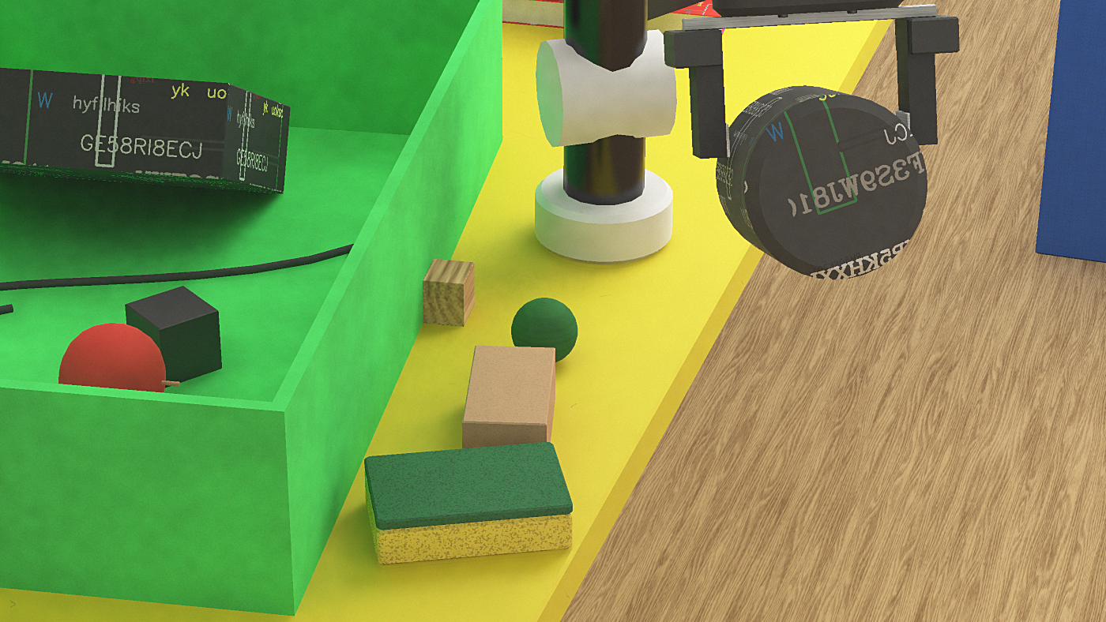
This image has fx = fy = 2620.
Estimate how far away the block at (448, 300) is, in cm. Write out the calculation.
True size ≈ 4.1 cm
Edges: (448, 260), (448, 324)
Size in pixels = 324 − 260 = 64 px
Distance = focal length × true size ÷ size in pixels = 2620 × 4.1 ÷ 64 = 167.8 cm
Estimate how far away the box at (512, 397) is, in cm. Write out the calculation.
True size ≈ 4.9 cm
Edges: (466, 397), (554, 397)
Size in pixels = 554 − 466 = 88 px
Distance = focal length × true size ÷ size in pixels = 2620 × 4.9 ÷ 88 = 145.9 cm
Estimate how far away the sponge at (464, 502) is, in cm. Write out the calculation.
True size ≈ 10.6 cm
Edges: (367, 511), (569, 494)
Size in pixels = √((569 − 367)² + (511 − 494)²) = 203 px
Distance = focal length × true size ÷ size in pixels = 2620 × 10.6 ÷ 203 = 136.8 cm
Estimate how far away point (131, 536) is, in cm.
132.4
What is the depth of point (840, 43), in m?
2.021
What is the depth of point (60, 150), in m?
1.624
